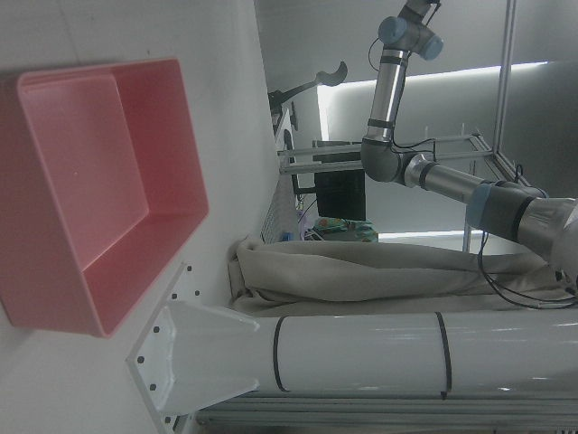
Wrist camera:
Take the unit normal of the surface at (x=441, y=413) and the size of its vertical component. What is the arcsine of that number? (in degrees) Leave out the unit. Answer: 4
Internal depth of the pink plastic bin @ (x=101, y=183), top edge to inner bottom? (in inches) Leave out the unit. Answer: 4
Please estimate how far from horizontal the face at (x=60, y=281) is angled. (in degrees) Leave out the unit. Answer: 86
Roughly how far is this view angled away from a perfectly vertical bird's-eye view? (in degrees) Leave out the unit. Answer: 81
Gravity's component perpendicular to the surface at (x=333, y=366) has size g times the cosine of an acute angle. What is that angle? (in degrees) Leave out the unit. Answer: 88
